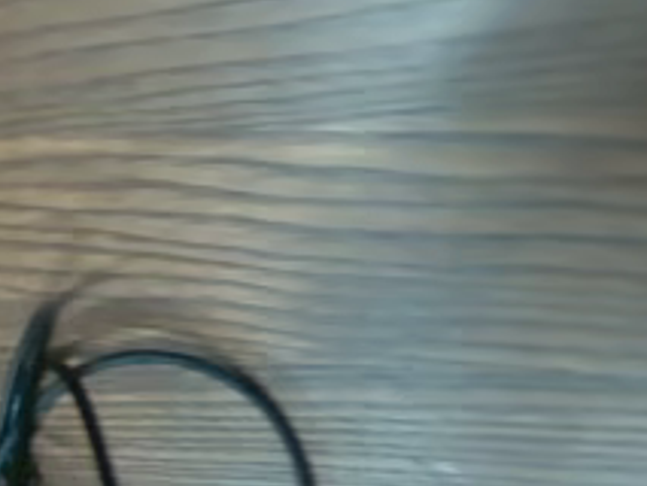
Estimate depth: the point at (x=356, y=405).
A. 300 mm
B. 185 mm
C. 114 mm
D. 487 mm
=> A
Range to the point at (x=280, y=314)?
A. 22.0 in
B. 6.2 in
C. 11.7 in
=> C
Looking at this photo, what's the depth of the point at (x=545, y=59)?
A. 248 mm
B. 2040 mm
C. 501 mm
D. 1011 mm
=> A
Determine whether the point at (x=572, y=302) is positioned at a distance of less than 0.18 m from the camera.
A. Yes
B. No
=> B
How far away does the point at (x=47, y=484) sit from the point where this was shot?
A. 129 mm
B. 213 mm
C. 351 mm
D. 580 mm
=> C
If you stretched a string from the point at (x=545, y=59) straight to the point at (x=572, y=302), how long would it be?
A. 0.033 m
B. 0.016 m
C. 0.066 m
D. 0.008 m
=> C
